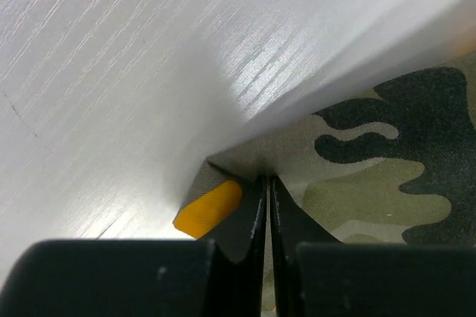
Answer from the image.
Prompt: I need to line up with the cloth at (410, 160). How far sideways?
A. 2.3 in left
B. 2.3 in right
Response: B

